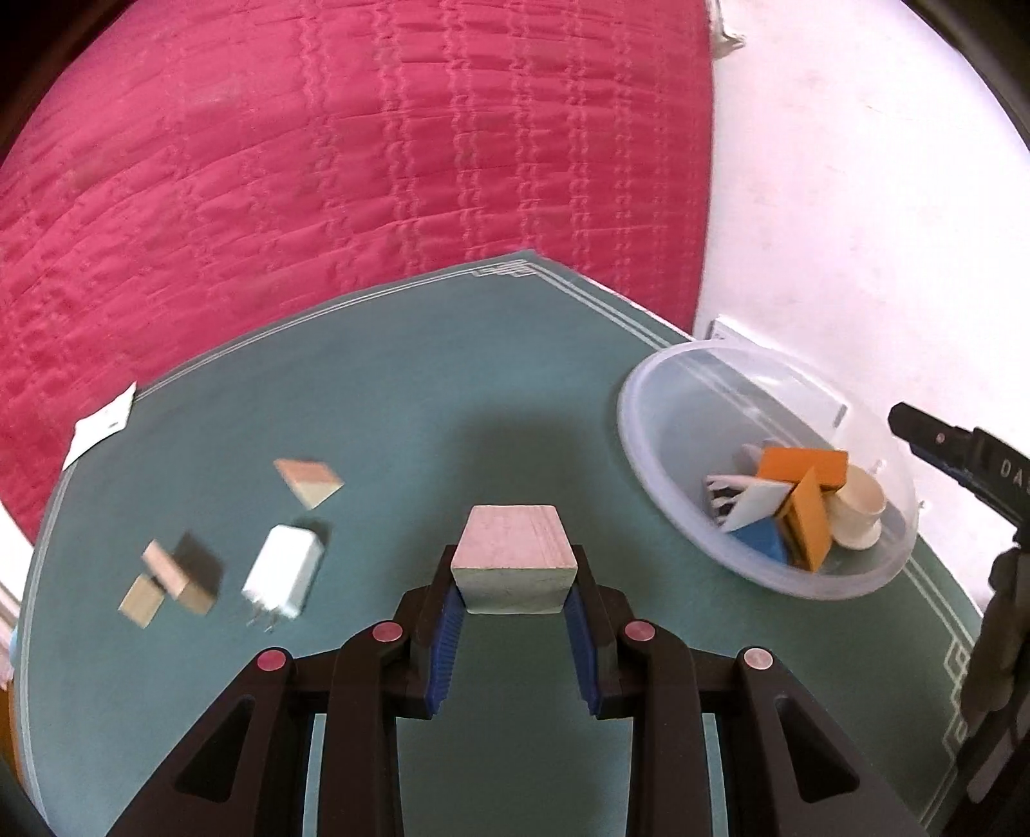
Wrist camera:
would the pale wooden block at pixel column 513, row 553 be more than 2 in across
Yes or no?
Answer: no
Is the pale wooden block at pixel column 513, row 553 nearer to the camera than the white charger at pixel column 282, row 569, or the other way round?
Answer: pale wooden block
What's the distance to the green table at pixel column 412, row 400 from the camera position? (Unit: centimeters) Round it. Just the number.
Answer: 30
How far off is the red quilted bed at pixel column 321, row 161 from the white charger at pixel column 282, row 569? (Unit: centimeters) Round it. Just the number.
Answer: 51
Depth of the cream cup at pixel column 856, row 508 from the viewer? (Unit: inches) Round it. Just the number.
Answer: 7
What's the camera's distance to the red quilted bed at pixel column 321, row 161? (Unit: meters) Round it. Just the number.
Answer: 0.37
